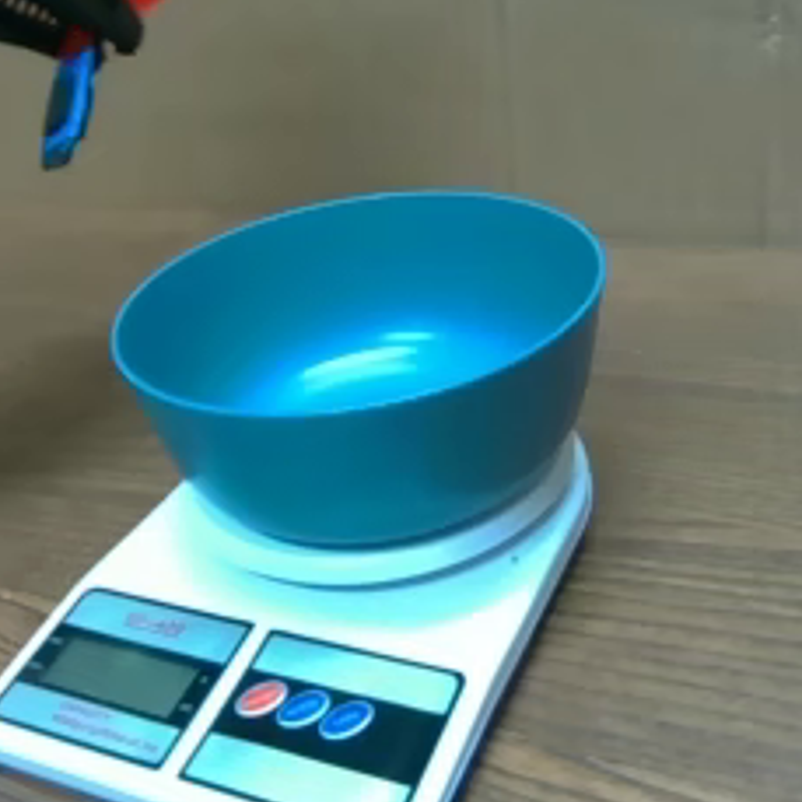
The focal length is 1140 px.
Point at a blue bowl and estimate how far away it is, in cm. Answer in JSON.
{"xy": [358, 341], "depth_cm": 46.7}
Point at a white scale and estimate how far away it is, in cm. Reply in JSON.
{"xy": [257, 681], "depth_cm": 34.2}
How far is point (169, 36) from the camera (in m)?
0.762
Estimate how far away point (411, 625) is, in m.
0.351
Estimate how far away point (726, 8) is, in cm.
59.0
